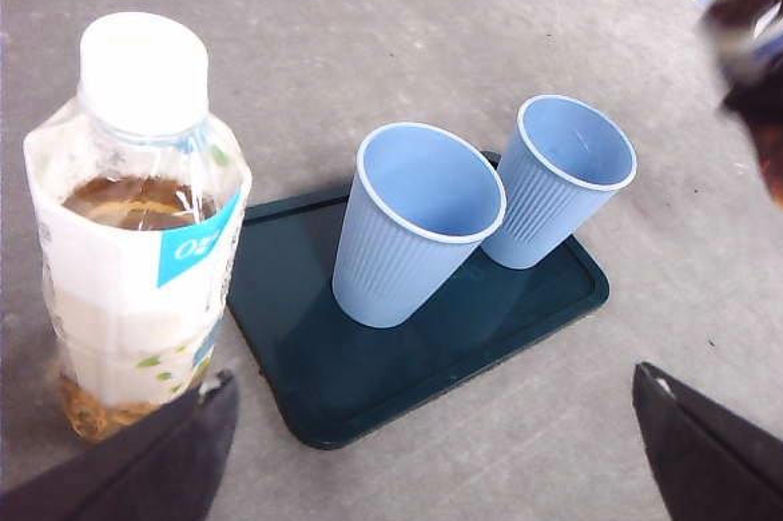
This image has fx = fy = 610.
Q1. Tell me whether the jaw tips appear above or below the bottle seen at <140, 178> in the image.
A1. Below.

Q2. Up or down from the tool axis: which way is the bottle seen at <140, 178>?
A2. Up.

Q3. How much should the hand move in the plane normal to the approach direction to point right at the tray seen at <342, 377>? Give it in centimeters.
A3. Left: 5.5 centimeters / down: 12.5 centimeters.

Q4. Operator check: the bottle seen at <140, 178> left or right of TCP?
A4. Left.

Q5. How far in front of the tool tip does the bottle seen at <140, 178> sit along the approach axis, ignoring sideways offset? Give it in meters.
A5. 0.060 meters.

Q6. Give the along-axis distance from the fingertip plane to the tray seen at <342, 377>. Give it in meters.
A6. 0.193 meters.

